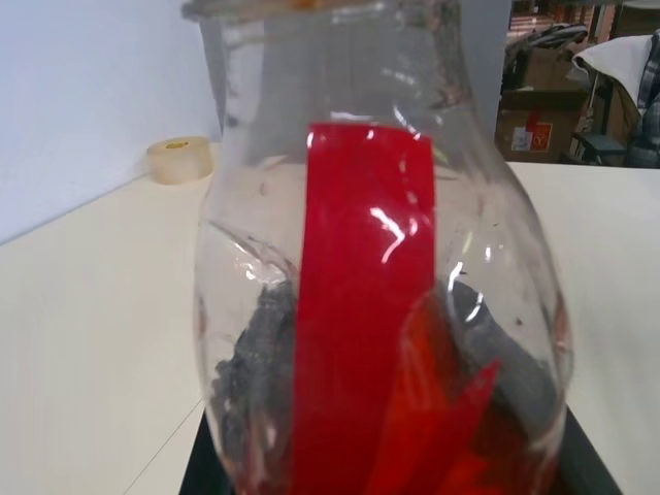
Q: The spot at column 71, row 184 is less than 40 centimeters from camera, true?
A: No.
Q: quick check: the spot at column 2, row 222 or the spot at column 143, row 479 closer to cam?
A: The spot at column 143, row 479.
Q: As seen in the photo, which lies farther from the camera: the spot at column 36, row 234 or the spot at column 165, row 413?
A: The spot at column 36, row 234.
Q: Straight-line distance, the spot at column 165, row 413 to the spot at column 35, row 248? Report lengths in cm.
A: About 40.9 centimeters.
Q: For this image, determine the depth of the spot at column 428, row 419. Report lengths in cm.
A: About 6.9 centimeters.
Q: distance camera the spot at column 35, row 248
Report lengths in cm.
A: About 55.7 centimeters.
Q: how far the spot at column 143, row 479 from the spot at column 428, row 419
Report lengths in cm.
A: About 25.2 centimeters.
